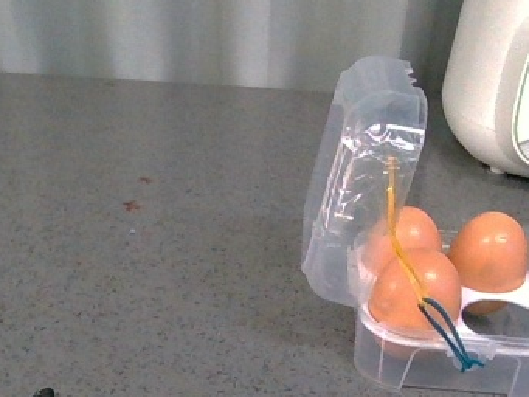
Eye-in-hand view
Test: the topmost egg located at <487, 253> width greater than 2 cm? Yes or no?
Yes
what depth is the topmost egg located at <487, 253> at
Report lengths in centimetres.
Approximately 30.9 cm
